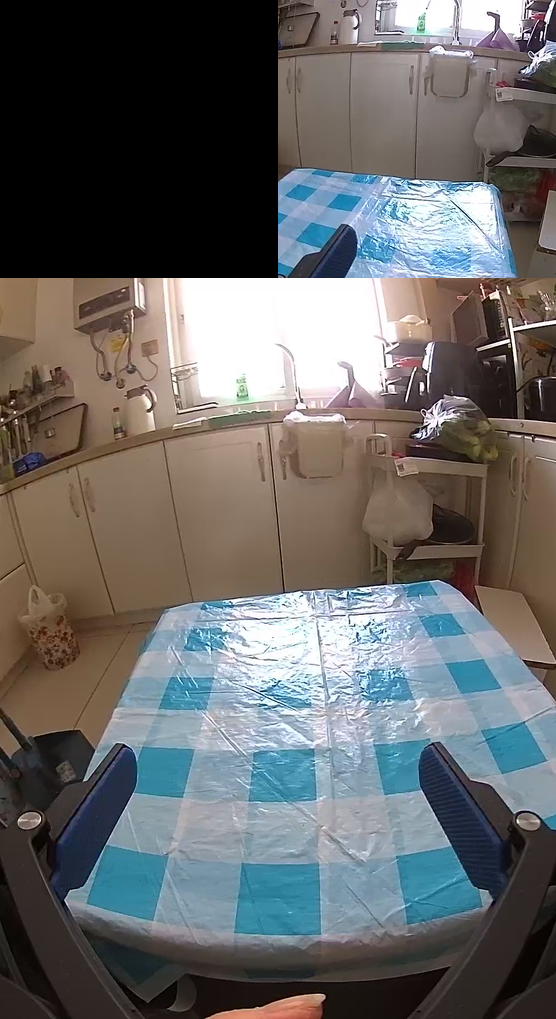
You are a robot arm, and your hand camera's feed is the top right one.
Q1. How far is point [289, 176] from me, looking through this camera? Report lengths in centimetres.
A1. 58.3 centimetres

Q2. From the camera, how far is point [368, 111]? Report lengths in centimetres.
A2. 134.3 centimetres

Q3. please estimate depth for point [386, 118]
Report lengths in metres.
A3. 1.333 metres

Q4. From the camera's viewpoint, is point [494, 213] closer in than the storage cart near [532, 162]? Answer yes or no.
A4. yes

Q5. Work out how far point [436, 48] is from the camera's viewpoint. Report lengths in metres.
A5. 1.113 metres

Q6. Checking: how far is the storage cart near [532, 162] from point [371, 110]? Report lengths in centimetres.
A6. 82.3 centimetres

